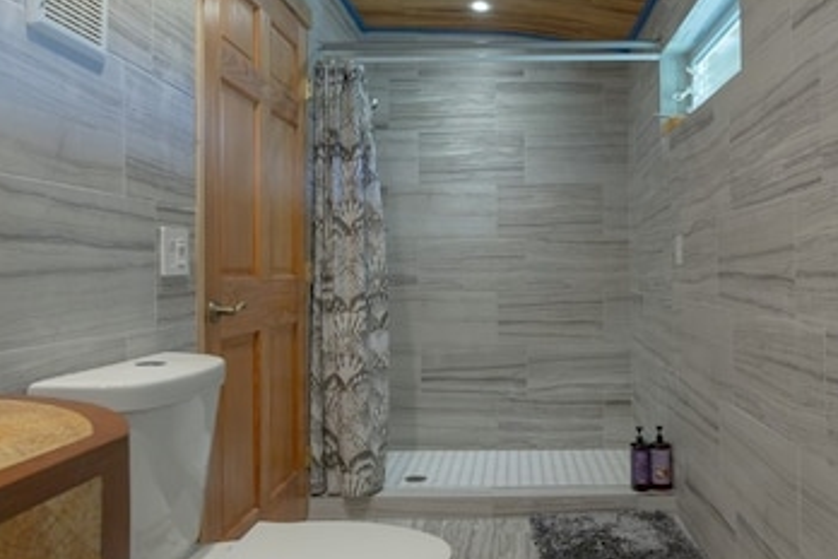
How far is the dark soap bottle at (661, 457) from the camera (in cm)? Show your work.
Endpoints: (660, 425), (661, 490)
Actual span ≈ 27.4 cm
Span in pixels = √((661 - 660)² + (490 - 425)²) = 65 px
Focal length ≈ 700 px
Depth = focal length × actual span / span in pixels = 700 × 27.4 / 65 = 295.1 cm
